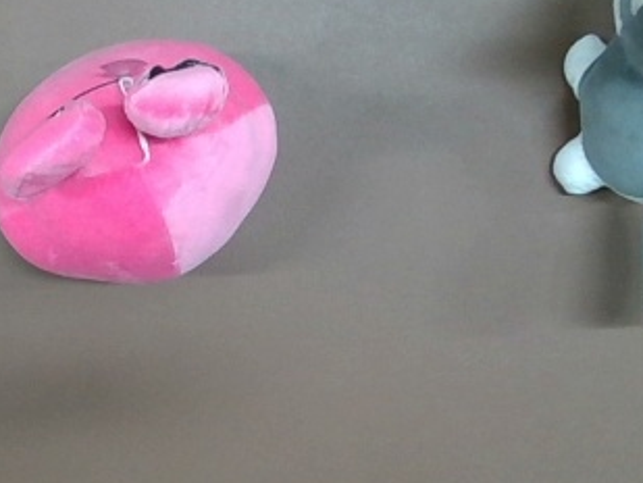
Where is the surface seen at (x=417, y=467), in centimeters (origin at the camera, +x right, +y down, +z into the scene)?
(7.3, 17.8, 64.5)

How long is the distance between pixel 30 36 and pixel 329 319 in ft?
0.990

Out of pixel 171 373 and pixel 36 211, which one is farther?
pixel 171 373

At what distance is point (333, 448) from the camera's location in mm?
632

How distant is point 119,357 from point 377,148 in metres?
0.247

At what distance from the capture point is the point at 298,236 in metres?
0.605

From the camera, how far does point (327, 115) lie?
59.5 cm

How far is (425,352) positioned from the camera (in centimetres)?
63.2

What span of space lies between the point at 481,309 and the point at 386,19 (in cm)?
22.6

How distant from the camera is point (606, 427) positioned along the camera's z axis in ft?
2.172

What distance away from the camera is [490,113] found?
612 millimetres

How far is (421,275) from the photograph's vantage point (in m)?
0.623

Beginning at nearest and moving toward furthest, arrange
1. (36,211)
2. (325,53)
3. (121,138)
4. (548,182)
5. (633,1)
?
(121,138), (36,211), (633,1), (325,53), (548,182)

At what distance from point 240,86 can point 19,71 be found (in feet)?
0.596

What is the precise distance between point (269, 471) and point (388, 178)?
0.801 feet

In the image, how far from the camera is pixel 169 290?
596 mm

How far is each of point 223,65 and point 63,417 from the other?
0.977 feet

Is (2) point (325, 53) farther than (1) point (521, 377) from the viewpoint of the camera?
No

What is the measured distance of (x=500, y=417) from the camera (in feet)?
2.126

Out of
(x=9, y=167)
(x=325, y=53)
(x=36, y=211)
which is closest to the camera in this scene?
(x=9, y=167)

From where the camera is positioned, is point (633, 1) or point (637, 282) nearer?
point (633, 1)

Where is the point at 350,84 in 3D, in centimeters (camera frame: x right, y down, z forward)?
(1.9, -11.2, 59.4)

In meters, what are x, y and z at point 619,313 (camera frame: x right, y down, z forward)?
(0.222, 0.056, 0.649)
